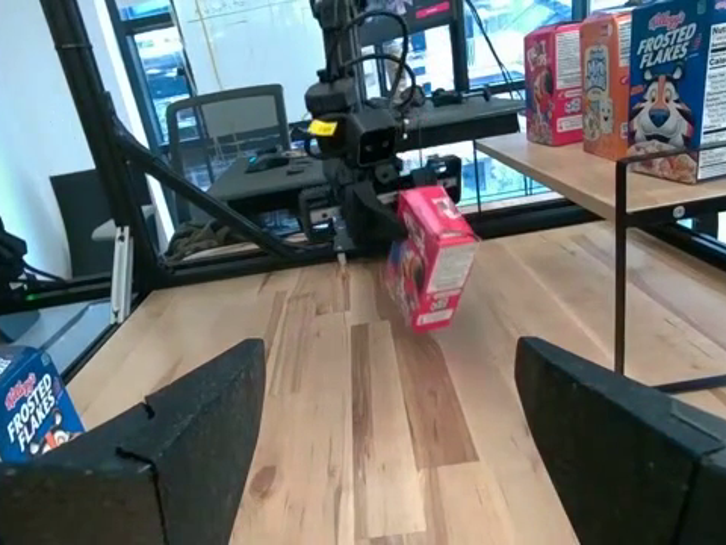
How far away does the spot at pixel (121, 161) sit from the point where this was shot?
(A) 696 millimetres (B) 1445 millimetres
=> (A) 696 millimetres
How far away does the spot at pixel (52, 239) sit from the point where this was shot?
(A) 3425 millimetres (B) 7048 millimetres
=> (A) 3425 millimetres
How far away does the spot at pixel (714, 258) sit from the point where this was shot?
(A) 557 millimetres (B) 117 millimetres (C) 255 millimetres
=> (A) 557 millimetres
How far away does the spot at pixel (6, 162) sit from the point where this was shot?
(A) 351 millimetres (B) 1507 millimetres (C) 727 millimetres (D) 3122 millimetres
=> (D) 3122 millimetres
How far away does the spot at pixel (515, 513) sit from the point where this was shot?
(A) 296 millimetres (B) 1247 millimetres (C) 144 millimetres (D) 608 millimetres
=> (A) 296 millimetres
